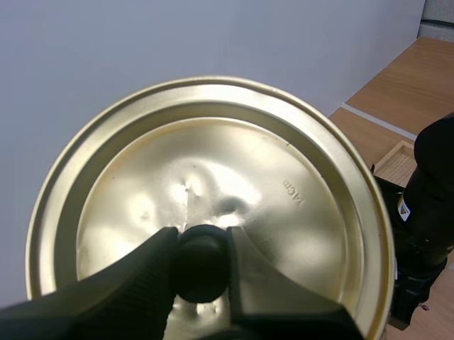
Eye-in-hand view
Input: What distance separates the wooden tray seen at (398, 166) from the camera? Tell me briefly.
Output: 462 millimeters, roughly.
